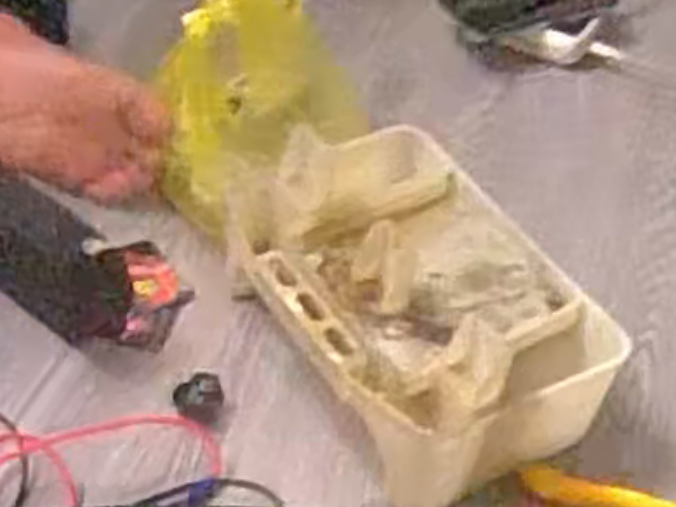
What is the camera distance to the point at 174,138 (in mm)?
899

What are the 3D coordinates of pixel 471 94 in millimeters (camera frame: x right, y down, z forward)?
(115, -137, 1095)

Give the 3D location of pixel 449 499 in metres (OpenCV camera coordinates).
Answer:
(0.068, 0.150, 0.742)

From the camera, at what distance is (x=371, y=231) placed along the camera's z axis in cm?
82.9

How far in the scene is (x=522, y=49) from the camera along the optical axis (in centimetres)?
110.6

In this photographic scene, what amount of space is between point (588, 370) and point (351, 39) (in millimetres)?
464

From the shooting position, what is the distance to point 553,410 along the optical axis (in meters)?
0.730

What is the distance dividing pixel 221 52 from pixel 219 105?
40 mm

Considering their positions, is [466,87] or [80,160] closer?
[80,160]

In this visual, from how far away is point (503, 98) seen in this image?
1096 mm

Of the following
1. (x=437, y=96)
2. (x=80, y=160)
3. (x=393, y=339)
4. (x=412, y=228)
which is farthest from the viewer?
(x=437, y=96)

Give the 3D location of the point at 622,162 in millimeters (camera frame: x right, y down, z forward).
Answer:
(239, -75, 1063)

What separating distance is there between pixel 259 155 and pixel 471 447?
11.28 inches

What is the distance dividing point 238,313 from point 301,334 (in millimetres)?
138

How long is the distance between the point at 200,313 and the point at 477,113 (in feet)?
1.138

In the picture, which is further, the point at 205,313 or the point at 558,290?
the point at 205,313

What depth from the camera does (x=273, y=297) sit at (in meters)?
0.741

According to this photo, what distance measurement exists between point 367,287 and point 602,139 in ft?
1.253

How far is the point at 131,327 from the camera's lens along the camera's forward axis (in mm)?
841

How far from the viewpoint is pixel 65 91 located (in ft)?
3.000

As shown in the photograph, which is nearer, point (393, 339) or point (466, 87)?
point (393, 339)

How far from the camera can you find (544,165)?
3.506 feet

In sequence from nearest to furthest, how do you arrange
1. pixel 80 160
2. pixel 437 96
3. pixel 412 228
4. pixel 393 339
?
pixel 393 339
pixel 412 228
pixel 80 160
pixel 437 96
